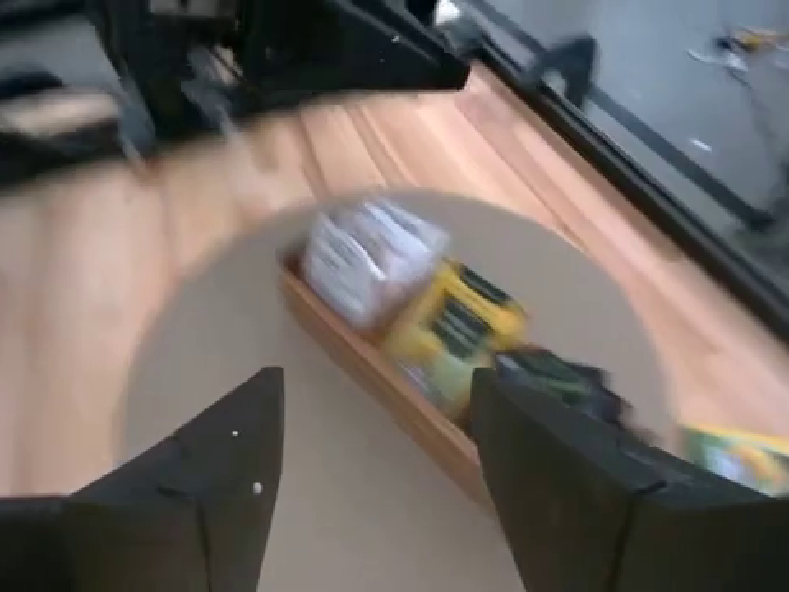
Tell me the sideways offset of the wooden tray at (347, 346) relative to the end effector.
Roughly 0.3 cm left for the wooden tray.
how far in front of the tool tip is the wooden tray, along the approach
I'd say 22.1 cm.
